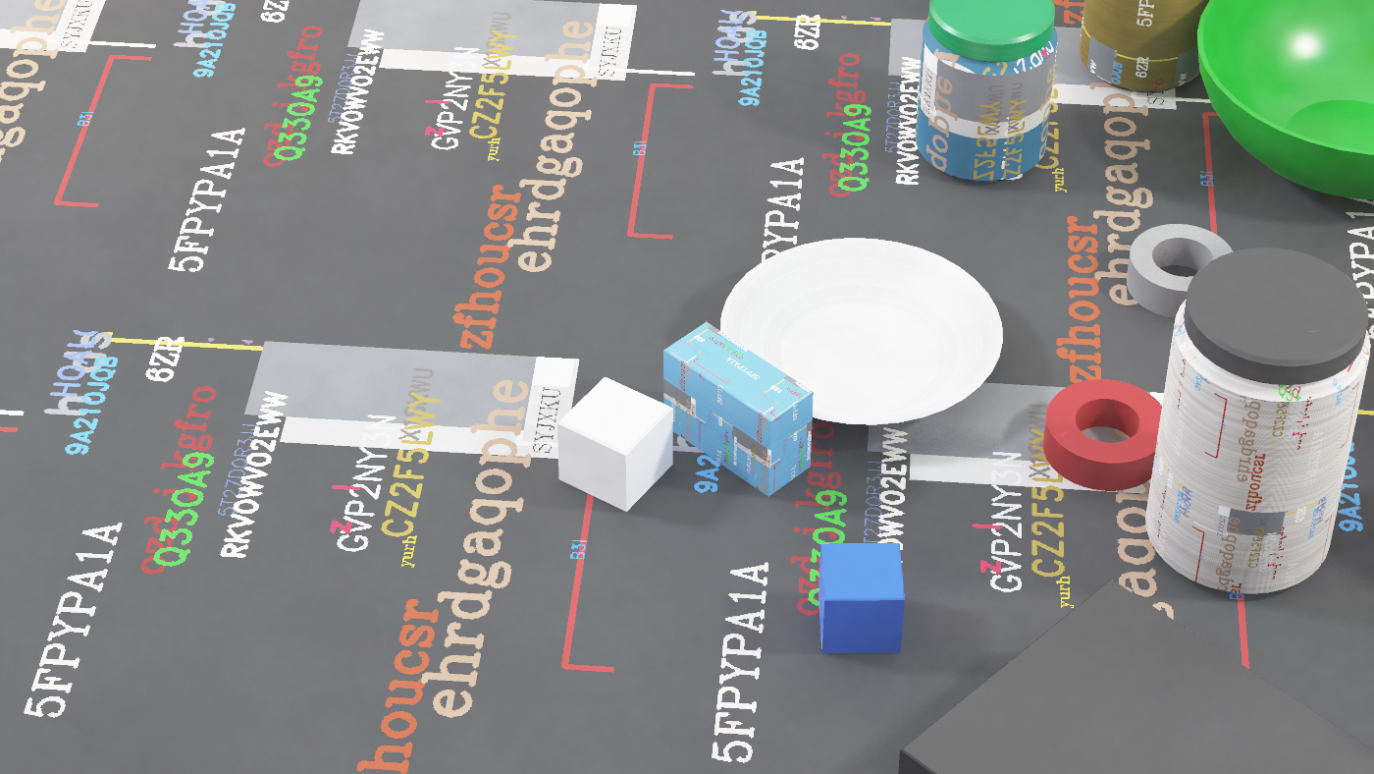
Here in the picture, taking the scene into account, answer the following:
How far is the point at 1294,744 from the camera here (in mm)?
1293

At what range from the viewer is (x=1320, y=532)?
1411 mm

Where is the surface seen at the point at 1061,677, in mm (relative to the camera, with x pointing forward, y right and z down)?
(1321, 164, 127)

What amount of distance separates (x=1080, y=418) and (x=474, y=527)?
12.09 inches

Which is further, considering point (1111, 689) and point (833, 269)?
point (833, 269)

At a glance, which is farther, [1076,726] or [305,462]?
[305,462]

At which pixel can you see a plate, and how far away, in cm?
(868, 327), 156.3 cm

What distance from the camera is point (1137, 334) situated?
1.566 metres

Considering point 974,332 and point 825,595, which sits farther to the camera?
point 974,332

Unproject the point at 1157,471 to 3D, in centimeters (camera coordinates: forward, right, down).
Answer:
(142.1, 22.2, 4.0)

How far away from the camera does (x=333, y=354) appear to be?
155.3cm

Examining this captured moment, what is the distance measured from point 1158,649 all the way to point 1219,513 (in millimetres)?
90

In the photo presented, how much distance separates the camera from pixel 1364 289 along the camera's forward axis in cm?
159.3

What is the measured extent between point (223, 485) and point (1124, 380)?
0.458 metres

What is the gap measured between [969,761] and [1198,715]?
105mm

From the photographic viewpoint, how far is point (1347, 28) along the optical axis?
172.1 centimetres

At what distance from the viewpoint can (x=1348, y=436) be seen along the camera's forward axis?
4.530 feet

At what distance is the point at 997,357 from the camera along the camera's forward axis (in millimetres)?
1518
